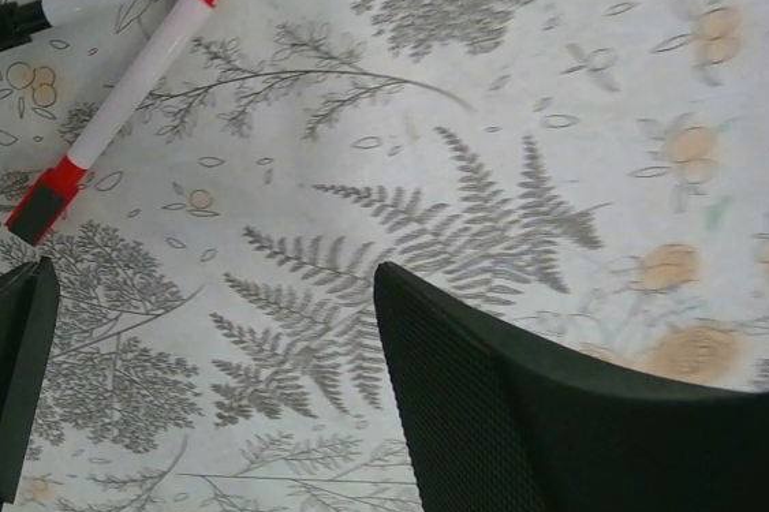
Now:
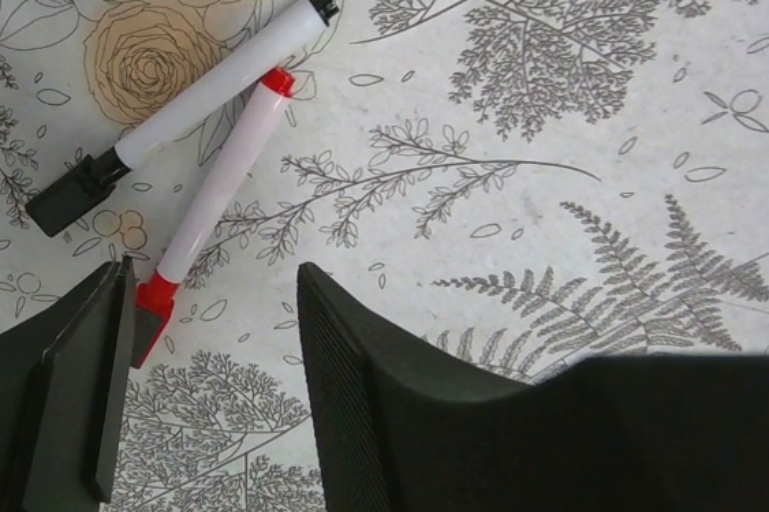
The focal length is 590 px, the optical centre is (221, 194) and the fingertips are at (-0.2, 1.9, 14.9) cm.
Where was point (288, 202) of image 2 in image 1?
[193, 84]
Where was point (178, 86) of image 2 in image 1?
out of view
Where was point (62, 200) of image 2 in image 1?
out of view
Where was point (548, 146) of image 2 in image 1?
[432, 70]
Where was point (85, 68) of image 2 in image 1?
out of view
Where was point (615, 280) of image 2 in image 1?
[473, 210]
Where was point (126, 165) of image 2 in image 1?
[48, 22]
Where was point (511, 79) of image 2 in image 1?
[408, 0]
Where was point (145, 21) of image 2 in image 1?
out of view
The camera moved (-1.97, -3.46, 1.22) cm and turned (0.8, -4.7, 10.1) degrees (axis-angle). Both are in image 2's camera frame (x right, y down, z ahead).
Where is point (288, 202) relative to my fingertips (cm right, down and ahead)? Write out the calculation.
In image 1: (193, 84)
Lens distortion: small
Corrected for the turn = (193, 84) rotated by (-0.8, 4.7, -10.1) degrees = (223, 95)
Parallax in y = 95 − 202 = -107 px
Pixels from centre = 95 − 194 = -99 px
Depth = (focal length × move down − pixels from centre × move ahead) ÷ parallax = (590 × (-3.46) − (-99) × 1.22) ÷ (-107) = (-2041.4 − (-120.78)) ÷ (-107) = -1920.62 ÷ (-107) = 17.9 cm
Right of the camera = (x − centre x) × depth ÷ focal length = (288 − 221) × 17.9 ÷ 590 = 2.0 cm
Down from the camera = (y − centre y) × depth ÷ focal length = (202 − 194) × 17.9 ÷ 590 = 0.2 cm
From the fingertips = (right, down, depth) − fingertips = (2.0, 0.2, 17.9) − (-0.2, 1.9, 14.9) = (2.2, -1.7, 3.0) cm
Between the fingers? no
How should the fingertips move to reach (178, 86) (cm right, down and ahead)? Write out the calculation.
In image 1: out of view, so can't triangulate
Depth by eye ≈ 16.7 cm
Right of the camera = (x − centre x) × depth ÷ focal length = (178 − 221) × 16.7 ÷ 590 = -1.2 cm
Down from the camera = (y − centre y) × depth ÷ focal length = (86 − 194) × 16.7 ÷ 590 = -3.1 cm
From the fingertips = (right, down, depth) − fingertips = (-1.2, -3.1, 16.7) − (-0.2, 1.9, 14.9) = (-1.0, -5.0, 1.8) cm
Between the fingers? no
